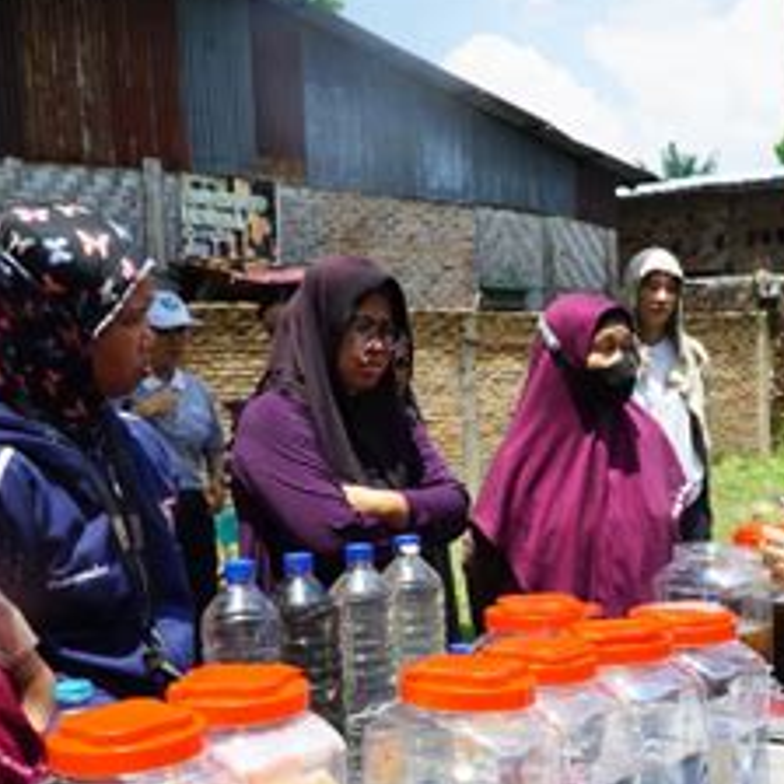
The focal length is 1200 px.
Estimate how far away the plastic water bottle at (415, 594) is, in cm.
240.5
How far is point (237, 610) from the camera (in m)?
2.121
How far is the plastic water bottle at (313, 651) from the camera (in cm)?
225.6
